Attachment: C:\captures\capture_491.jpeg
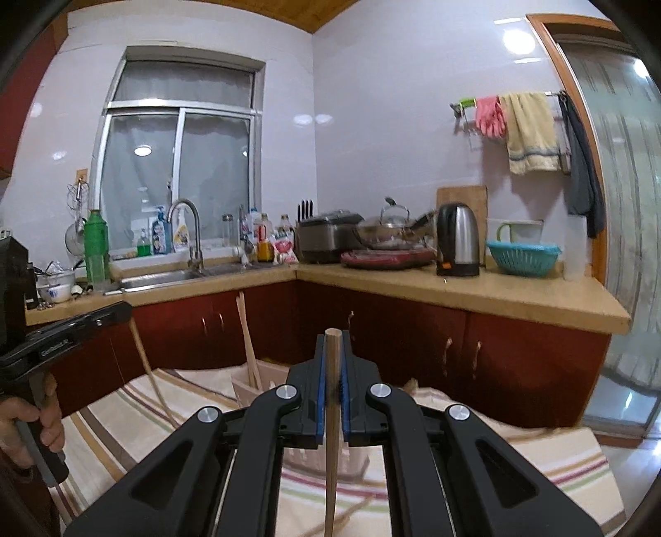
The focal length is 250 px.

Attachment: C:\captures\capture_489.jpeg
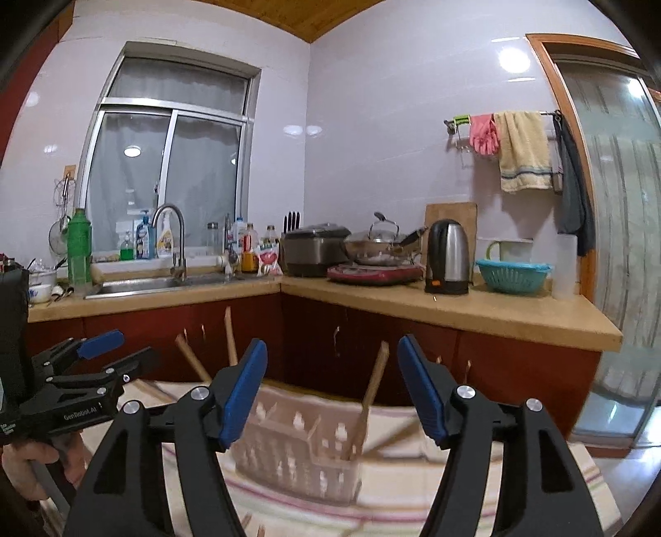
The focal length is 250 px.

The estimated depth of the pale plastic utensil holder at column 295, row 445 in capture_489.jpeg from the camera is 8.9 inches.
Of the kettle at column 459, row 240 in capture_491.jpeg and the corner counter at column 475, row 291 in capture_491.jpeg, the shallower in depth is the corner counter.
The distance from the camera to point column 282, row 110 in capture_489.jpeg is 62.7 inches.
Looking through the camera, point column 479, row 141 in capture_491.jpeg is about 34.9 inches away.
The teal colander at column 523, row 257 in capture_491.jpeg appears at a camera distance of 24.8 inches.
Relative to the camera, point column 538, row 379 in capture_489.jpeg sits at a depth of 15.3 inches.
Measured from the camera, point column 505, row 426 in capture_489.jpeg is 2.3 inches away.
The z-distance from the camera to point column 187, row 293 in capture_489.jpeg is 29.9 inches.
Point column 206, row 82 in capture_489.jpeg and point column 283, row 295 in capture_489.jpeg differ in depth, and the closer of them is point column 283, row 295 in capture_489.jpeg.
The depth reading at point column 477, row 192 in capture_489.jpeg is 37.5 inches.
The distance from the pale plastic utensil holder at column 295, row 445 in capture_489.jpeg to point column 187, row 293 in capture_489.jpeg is 27.9 inches.
